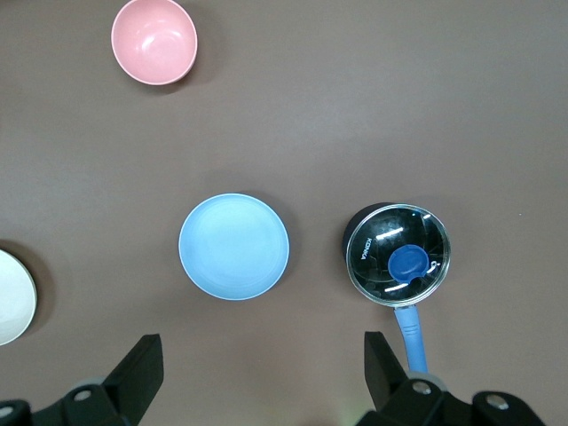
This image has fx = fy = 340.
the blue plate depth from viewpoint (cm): 64.4
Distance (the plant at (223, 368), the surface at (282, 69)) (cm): Not in this picture.
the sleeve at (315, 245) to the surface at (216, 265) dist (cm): Not in view.
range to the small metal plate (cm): Not found.
